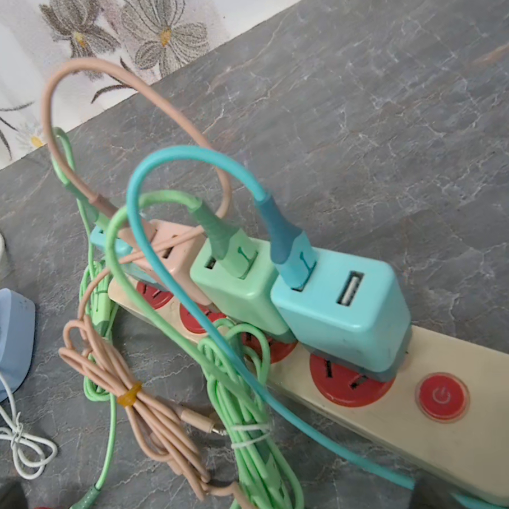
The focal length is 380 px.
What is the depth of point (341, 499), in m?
0.168
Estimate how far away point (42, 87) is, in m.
0.530
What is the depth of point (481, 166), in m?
0.202
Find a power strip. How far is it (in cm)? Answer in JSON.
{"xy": [464, 410], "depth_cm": 13.8}
